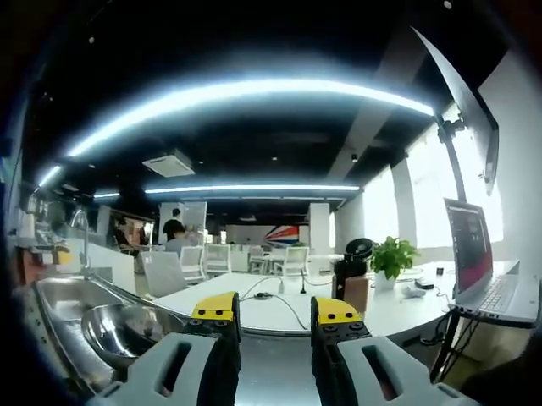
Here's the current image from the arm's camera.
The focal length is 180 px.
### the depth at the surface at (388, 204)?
Maybe 139 inches.

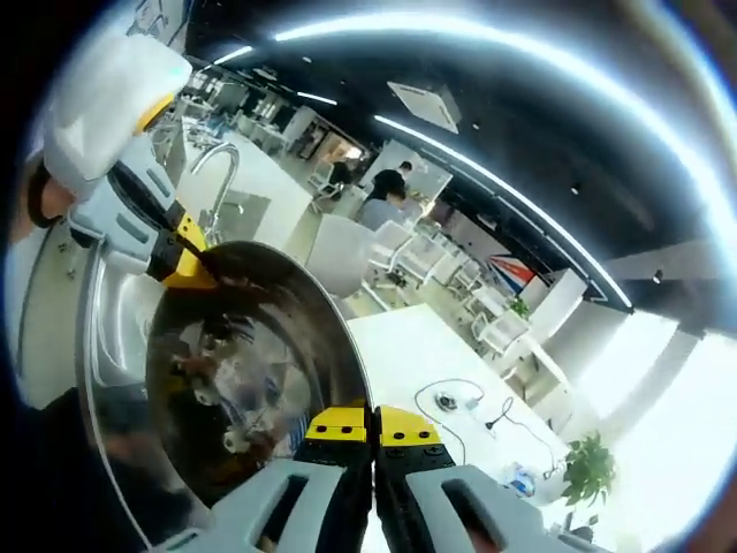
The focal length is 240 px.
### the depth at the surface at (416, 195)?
Maybe 166 inches.

